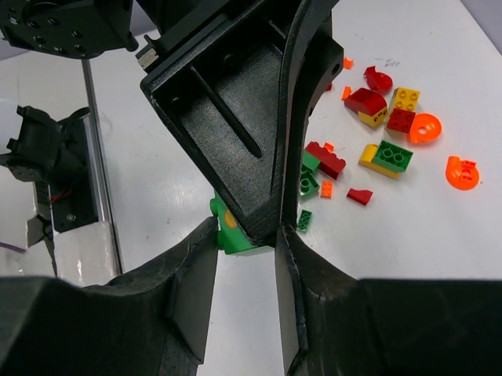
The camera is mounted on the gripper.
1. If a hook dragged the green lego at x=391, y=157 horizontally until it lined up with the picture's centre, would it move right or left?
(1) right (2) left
(2)
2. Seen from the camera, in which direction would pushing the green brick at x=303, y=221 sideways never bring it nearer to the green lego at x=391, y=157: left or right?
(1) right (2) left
(2)
